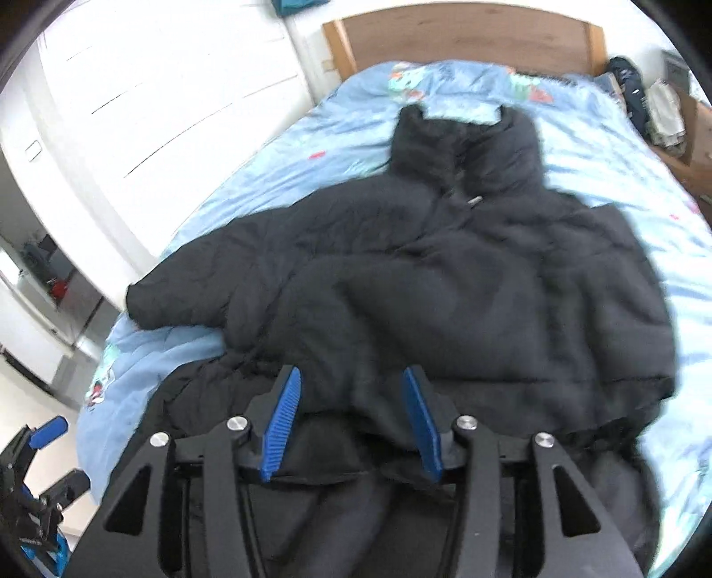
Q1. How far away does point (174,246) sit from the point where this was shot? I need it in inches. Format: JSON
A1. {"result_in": 21.6}

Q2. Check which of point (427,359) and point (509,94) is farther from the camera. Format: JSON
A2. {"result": "point (509,94)"}

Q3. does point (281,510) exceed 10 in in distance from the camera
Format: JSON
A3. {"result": false}

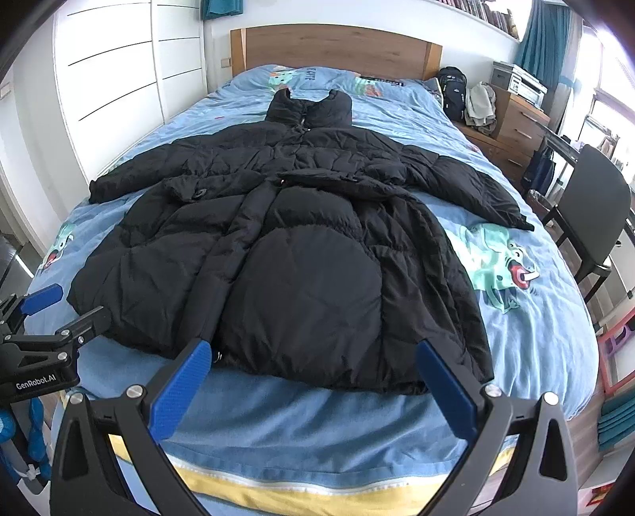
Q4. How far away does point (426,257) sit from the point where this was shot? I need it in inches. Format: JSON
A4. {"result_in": 11.6}

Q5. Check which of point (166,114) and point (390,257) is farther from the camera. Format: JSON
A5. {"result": "point (166,114)"}

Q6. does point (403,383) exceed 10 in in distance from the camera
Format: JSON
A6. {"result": false}

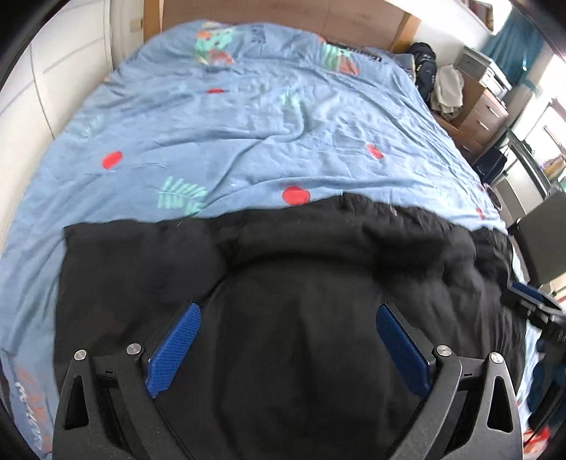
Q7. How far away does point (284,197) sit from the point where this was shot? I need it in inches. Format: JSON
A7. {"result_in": 11.9}

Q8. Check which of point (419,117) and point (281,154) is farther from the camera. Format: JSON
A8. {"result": "point (419,117)"}

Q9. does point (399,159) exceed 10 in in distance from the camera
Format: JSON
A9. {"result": true}

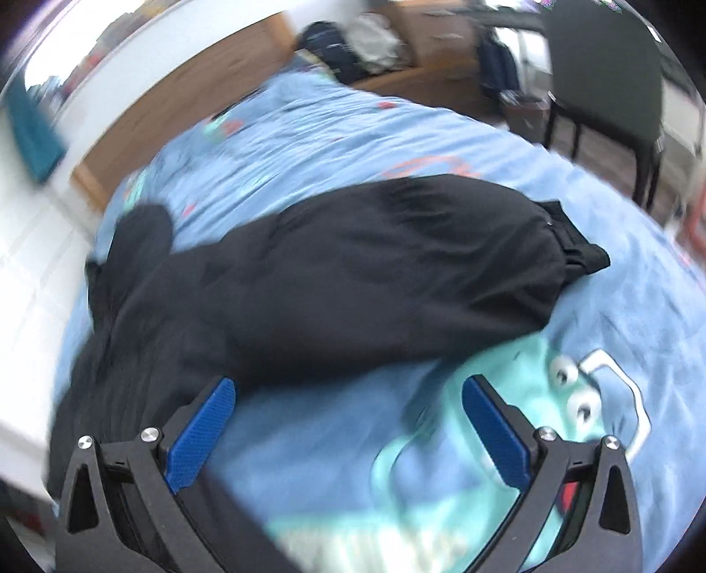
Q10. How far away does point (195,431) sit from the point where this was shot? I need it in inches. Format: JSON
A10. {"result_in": 2.8}

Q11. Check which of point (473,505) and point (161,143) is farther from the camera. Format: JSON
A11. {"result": "point (161,143)"}

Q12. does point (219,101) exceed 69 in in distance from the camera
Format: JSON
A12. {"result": false}

